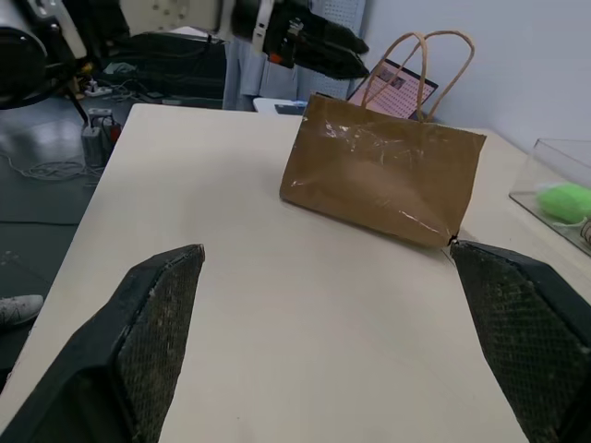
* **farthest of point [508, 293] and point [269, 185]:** Point [269, 185].
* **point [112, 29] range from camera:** 302mm.
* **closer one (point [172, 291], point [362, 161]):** Point [172, 291].
